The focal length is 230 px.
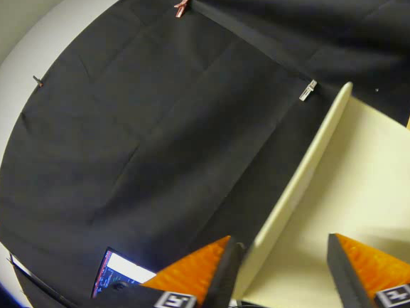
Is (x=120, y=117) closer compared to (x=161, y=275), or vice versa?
(x=161, y=275)

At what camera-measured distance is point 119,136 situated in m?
0.888

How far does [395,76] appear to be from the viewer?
1.897 feet

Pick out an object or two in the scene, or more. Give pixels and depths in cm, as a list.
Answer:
- cloth wall (140,112): 88.7 cm

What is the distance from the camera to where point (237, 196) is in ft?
2.729

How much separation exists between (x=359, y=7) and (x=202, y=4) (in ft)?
2.236

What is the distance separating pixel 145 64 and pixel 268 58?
0.520m

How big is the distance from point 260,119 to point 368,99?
1.498 ft

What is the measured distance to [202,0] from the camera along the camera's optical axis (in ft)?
2.818

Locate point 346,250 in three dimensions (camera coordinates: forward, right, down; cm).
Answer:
(10.2, 7.3, 6.4)

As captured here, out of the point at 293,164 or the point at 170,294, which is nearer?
the point at 170,294

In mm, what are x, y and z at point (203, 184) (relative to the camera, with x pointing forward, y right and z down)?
(844, -9, 123)

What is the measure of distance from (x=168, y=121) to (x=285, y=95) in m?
0.468

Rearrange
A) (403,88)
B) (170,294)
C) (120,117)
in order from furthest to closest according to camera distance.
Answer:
1. (120,117)
2. (403,88)
3. (170,294)

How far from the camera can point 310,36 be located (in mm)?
697

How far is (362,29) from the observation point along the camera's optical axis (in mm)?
518

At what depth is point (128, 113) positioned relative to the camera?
2.927 feet

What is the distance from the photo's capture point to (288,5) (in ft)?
2.047
